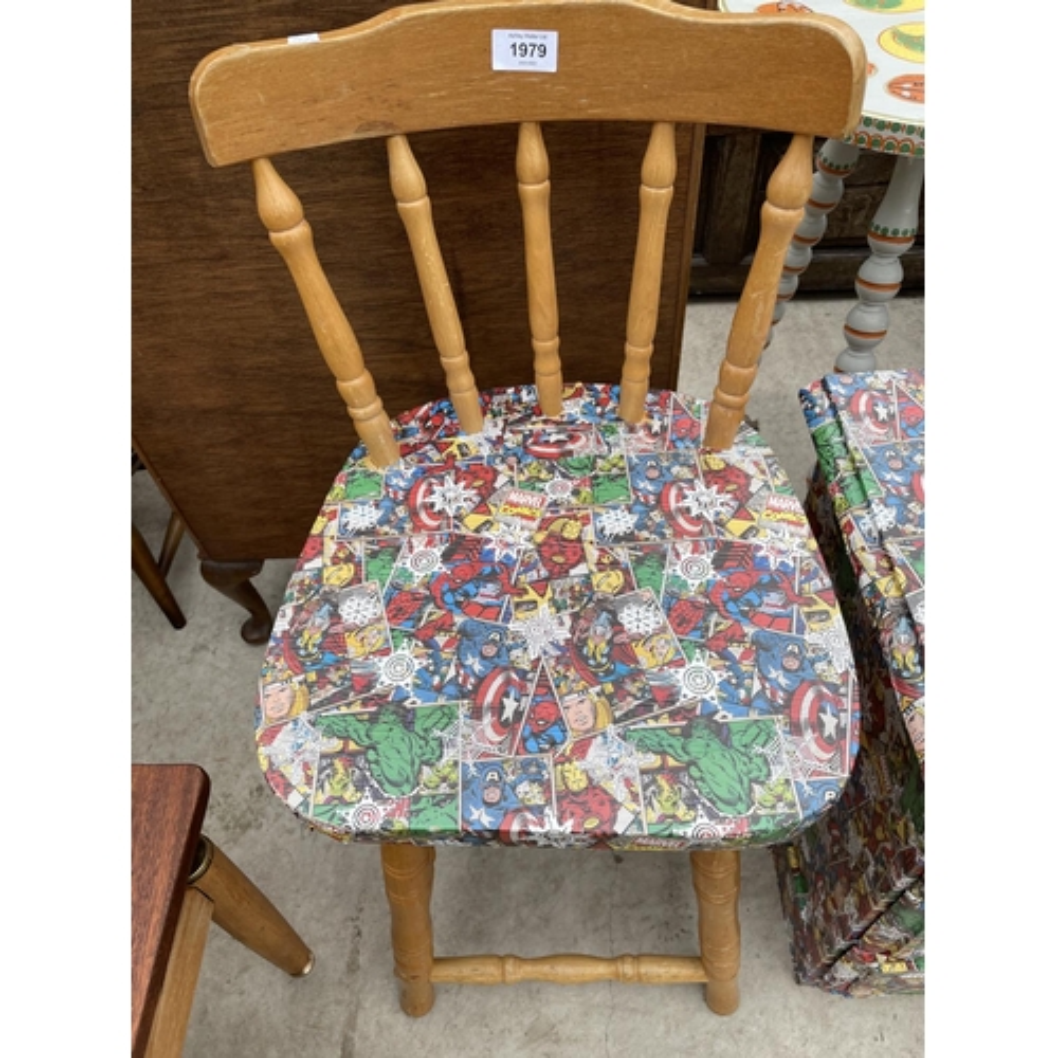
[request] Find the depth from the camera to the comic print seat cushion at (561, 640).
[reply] 853mm.
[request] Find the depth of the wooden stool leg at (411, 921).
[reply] 989mm.
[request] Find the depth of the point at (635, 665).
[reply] 837mm.
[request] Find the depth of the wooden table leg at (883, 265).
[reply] 1239mm.
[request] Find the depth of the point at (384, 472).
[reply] 951mm.
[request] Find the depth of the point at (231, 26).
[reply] 813mm.
